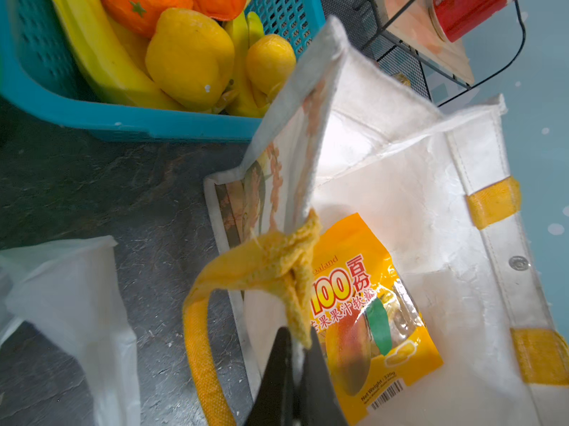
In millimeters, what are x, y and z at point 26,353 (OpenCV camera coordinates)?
(-176, 90, 176)

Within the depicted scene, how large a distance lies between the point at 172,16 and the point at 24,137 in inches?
5.68

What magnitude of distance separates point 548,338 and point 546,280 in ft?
1.34

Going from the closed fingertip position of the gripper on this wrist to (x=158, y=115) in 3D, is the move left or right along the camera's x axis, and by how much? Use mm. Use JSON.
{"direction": "left", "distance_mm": 81}

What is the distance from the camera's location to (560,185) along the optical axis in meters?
0.40

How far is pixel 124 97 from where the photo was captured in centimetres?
18.4

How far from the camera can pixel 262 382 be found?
6.9 centimetres

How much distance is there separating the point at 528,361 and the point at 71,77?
42.7 centimetres

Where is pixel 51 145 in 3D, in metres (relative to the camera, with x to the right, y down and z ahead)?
(-0.188, -0.051, 0.201)

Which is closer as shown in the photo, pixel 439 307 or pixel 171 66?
pixel 171 66

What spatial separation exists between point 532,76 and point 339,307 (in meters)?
0.53

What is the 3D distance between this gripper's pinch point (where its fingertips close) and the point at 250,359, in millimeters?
193

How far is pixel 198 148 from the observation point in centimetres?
27.0

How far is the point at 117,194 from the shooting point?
0.22 m

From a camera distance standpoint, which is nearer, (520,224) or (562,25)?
(520,224)

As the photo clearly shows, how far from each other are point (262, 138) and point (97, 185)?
0.541 ft

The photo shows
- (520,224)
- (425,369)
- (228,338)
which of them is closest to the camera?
(520,224)

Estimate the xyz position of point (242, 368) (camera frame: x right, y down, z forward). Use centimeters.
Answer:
(-4.3, 14.9, 25.2)

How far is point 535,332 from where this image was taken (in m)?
0.18

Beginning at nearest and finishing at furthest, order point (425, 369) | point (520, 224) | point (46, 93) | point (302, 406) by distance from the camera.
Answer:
point (302, 406)
point (46, 93)
point (520, 224)
point (425, 369)

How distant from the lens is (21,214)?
185 millimetres

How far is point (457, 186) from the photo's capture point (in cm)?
18.1

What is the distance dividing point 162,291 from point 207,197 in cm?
9.6

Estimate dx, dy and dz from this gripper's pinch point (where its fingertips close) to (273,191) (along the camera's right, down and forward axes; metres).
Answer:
(-0.009, -0.058, 0.023)

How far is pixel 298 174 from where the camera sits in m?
0.09

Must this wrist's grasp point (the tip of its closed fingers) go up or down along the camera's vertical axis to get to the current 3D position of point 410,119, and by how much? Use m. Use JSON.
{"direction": "up", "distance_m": 0.104}

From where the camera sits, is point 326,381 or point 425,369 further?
point 425,369
